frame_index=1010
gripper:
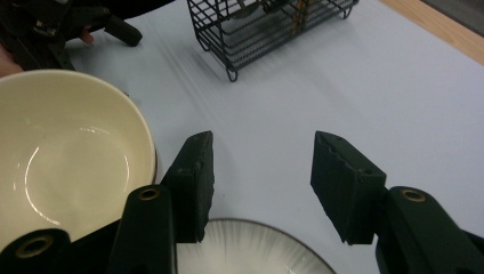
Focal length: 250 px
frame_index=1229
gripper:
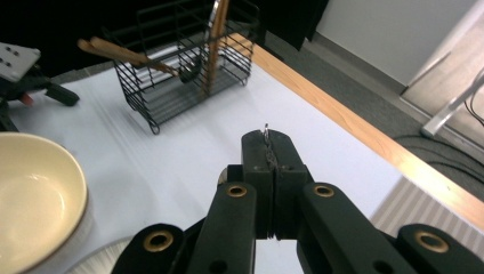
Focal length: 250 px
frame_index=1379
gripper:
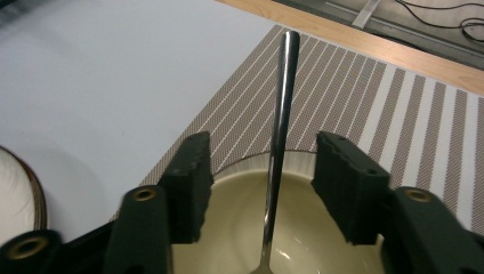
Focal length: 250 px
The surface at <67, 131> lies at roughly 23.8 cm from the camera.
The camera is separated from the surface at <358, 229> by 7.3 cm.
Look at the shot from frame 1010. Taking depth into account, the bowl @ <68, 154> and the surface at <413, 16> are 47.5 cm apart.
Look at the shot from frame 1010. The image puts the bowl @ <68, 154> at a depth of 19.7 cm.
